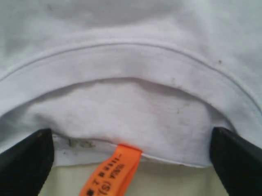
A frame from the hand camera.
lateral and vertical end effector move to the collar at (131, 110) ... Left 0.1 cm and up 2.1 cm.
